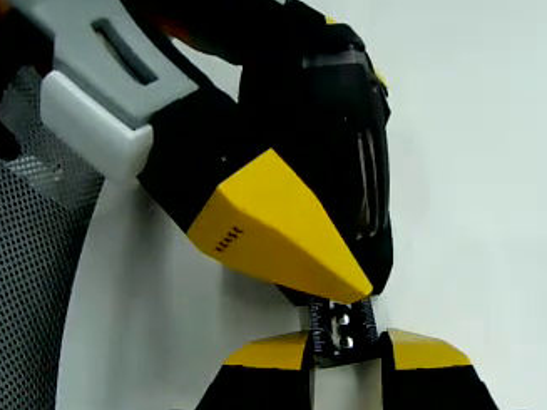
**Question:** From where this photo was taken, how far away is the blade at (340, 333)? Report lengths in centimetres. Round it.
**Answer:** 12 cm or so.

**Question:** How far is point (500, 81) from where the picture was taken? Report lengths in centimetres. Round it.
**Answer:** Approximately 20 cm.

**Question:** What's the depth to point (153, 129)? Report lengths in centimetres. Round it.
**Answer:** It's about 8 cm away.

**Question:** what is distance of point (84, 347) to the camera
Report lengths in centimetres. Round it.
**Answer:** 14 cm from the camera.

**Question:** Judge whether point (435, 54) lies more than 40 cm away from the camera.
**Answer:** no

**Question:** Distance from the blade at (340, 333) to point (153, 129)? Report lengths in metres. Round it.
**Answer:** approx 0.09 m

